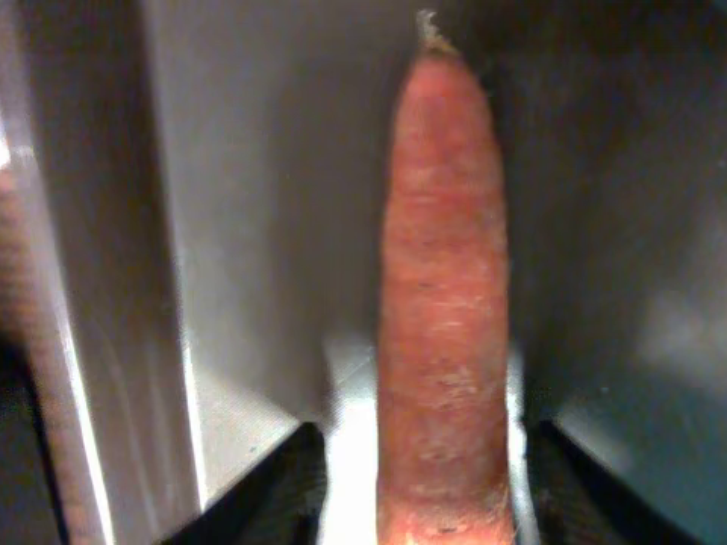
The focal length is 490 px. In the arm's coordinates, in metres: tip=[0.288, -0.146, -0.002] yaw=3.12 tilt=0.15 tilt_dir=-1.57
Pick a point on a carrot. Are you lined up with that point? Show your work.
Carrot: pixel (443, 342)
Going straight down, the gripper lands at: (416, 447)
Error right in the picture ~ 0.004 m
Error up in the picture ~ 0.029 m
Picture right, in the arm's axes = (cos(yaw), sin(yaw)) = (cos(3.12), sin(3.12)) = (-1.000, 0.022)
Picture up, in the arm's axes = (-sin(yaw), cos(yaw)) = (-0.022, -1.000)
Move = error right * picture right + error up * picture up = 0.004 * (-1.000, 0.022) + 0.029 * (-0.022, -1.000) = (-0.005, -0.029) m
Goal = tip + move = (0.288, -0.146) + (-0.005, -0.029) = (0.283, -0.175) m
Distance to move = sqrt((-0.005)**2 + (-0.029)**2) = 0.029 m
Lined up (within 0.02 m)? 0.029 >= 0.02, so no
